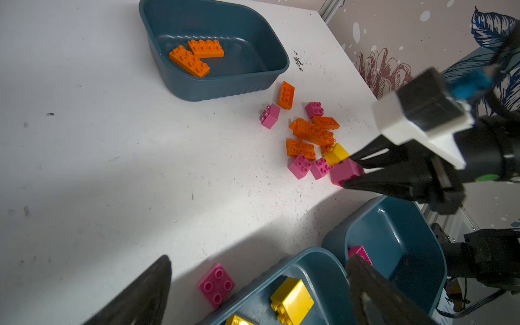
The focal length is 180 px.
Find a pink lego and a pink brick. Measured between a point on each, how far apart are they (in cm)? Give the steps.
Pink lego: pixel (215, 285), depth ≈ 21.1 cm
Pink brick: pixel (300, 166), depth ≈ 33.5 cm
Offset in the image plane ≈ 17.6 cm
Depth offset = 33.5 − 21.1 = 12.4 cm
Total distance = √(offset in the image plane² + depth offset²) = √(17.6² + 12.4²) = 21.5 cm
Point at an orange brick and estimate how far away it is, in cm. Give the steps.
Pixel: (204, 49)
Edge pixels: (189, 48), (222, 48)
Size in pixels = 222 − 189 = 33 px
Actual size ≈ 6.4 cm
Depth = focal length × actual size ÷ size in pixels = 180 × 6.4 ÷ 33 = 34.9 cm
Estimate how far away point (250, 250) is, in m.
0.26
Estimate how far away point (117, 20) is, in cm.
30.6
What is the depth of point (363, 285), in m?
0.08
